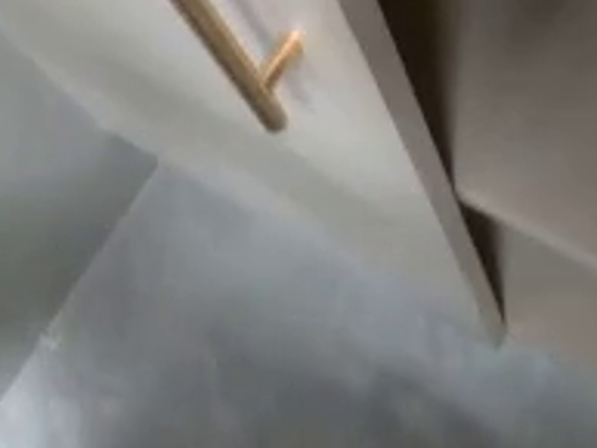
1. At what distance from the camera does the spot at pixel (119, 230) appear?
About 101.8 cm
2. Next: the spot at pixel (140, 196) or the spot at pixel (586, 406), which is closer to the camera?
The spot at pixel (586, 406)
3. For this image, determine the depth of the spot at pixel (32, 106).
About 83.4 cm
